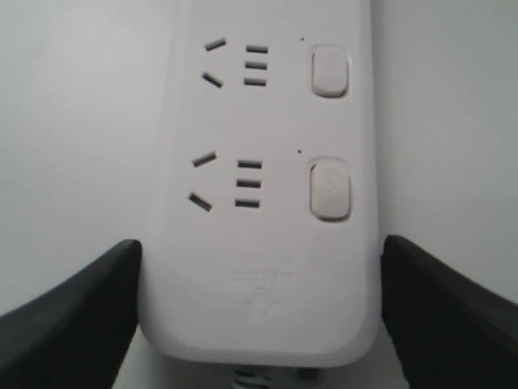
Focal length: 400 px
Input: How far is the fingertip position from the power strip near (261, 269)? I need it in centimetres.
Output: 1
